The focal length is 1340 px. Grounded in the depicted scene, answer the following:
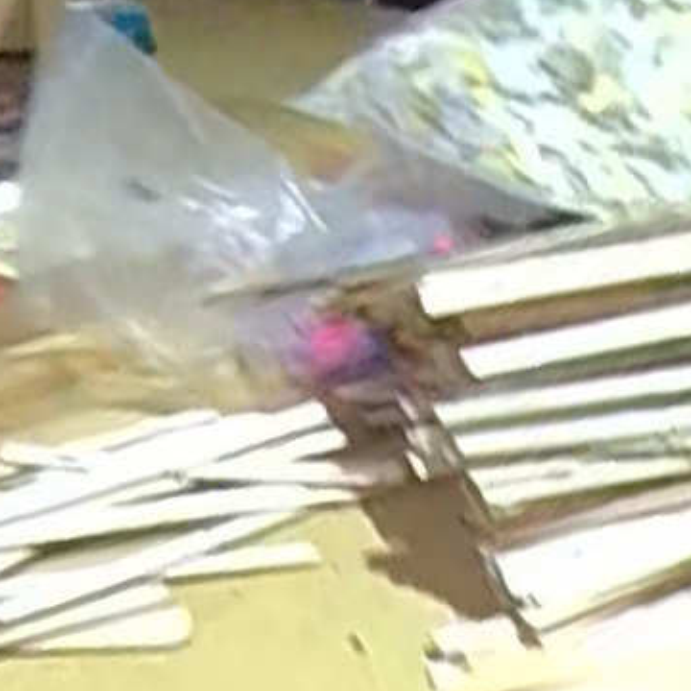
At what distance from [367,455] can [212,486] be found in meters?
0.077

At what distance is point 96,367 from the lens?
0.848 m

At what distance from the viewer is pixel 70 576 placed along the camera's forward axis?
59.2 cm

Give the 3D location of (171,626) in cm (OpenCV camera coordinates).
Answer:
(-7.1, 11.6, 55.6)

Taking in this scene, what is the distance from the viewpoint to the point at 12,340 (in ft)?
2.909

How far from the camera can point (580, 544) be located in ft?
1.787

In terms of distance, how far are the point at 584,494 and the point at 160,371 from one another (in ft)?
1.222

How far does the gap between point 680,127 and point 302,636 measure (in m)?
0.366

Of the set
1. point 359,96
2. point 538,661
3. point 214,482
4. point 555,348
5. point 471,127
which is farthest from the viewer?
point 359,96

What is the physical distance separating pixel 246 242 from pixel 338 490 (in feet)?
0.551

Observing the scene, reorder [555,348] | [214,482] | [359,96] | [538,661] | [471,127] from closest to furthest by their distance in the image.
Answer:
[538,661] < [555,348] < [214,482] < [471,127] < [359,96]

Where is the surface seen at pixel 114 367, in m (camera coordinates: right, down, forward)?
(-0.145, 0.014, 0.852)

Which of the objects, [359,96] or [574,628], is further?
[359,96]

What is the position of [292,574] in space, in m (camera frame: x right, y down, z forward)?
(-0.023, 0.101, 0.590)

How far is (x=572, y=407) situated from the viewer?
55.6cm

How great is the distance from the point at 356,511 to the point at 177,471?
0.298 feet

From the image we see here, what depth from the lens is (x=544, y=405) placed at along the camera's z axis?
0.558m

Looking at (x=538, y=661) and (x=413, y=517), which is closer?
(x=538, y=661)

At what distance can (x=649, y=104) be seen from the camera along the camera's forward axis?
0.750m

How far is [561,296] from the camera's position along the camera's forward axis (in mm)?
599

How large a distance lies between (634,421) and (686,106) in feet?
0.837

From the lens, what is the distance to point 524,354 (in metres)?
0.578
